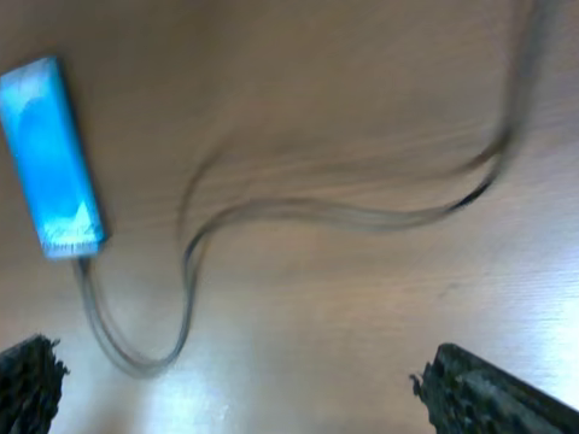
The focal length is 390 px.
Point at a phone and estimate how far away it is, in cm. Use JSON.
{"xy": [30, 95], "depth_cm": 32.7}
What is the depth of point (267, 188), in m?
0.281
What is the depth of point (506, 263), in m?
0.236
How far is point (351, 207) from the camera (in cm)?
26.2
